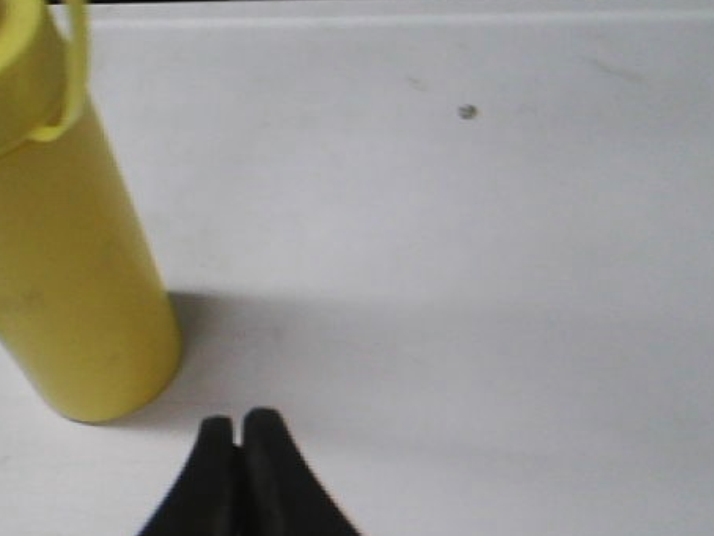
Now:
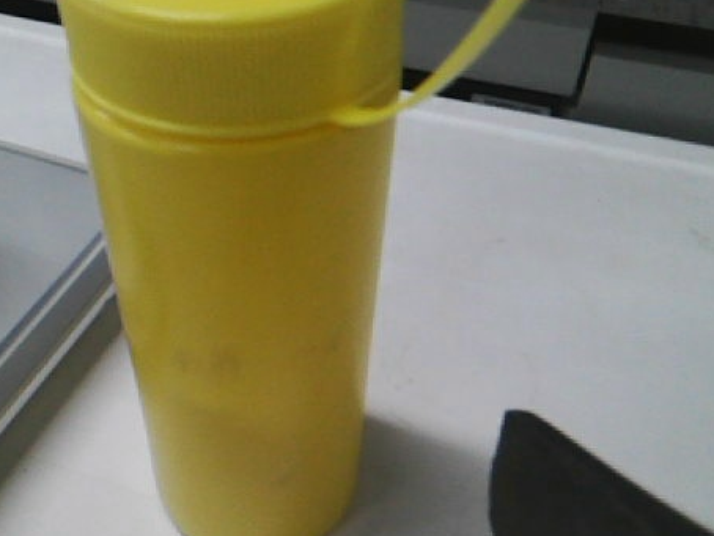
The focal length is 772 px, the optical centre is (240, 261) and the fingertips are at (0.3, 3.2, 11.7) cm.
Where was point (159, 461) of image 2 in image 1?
[25, 371]
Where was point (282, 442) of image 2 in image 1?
[99, 336]
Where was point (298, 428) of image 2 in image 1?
[106, 324]
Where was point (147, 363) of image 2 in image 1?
out of view
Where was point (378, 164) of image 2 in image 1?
[85, 148]
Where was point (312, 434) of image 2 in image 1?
[120, 324]
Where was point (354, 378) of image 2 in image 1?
[140, 277]
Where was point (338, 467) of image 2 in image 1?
[155, 339]
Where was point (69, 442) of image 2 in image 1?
out of view
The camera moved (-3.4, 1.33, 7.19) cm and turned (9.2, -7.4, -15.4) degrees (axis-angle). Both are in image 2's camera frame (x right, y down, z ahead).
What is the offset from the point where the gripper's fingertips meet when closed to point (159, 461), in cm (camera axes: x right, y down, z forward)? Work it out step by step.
Same point in image 1: (25, 371)
Lens distortion: small
Without the rotation = (25, 371) rotated by (-9.2, 7.4, 15.4) degrees = (86, 446)
Shift in x = 86 - 159 = -73 px
Pixels from centre = 86 - 240 = -154 px
Depth = (focal length × move right - pixels from centre × move ahead) / shift = (772 × (-3.4) - (-154) × 7.19) / (-73) = (-2624.8 - (-1107.26)) / (-73) = -1517.54 / (-73) = 20.8 cm
Right of the camera = (x - centre x) × depth / focal length = (159 - 240) × 20.8 / 772 = -2.2 cm
Down from the camera = (y - centre y) × depth / focal length = (461 - 261) × 20.8 / 772 = 5.4 cm
Offset = (right, down, depth) - fingertips = (-2.2, 5.4, 20.8) - (0.3, 3.2, 11.7) = (-2.5, 2.2, 9.1) cm
Between the fingers? no
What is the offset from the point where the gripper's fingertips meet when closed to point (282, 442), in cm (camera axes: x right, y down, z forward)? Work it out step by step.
Same point in image 1: (99, 336)
Lens distortion: small
Without the rotation = (99, 336) rotated by (-9.2, 7.4, 15.4) degrees = (165, 433)
Shift in x = 165 - 282 = -117 px
Pixels from centre = 165 - 240 = -75 px
Depth = (focal length × move right - pixels from centre × move ahead) / shift = (772 × (-3.4) - (-75) × 7.19) / (-117) = (-2624.8 - (-539.25)) / (-117) = -2085.55 / (-117) = 17.8 cm
Right of the camera = (x - centre x) × depth / focal length = (282 - 240) × 17.8 / 772 = 1.0 cm
Down from the camera = (y - centre y) × depth / focal length = (442 - 261) × 17.8 / 772 = 4.2 cm
Offset = (right, down, depth) - fingertips = (1.0, 4.2, 17.8) - (0.3, 3.2, 11.7) = (0.7, 1.0, 6.1) cm
Between the fingers? no
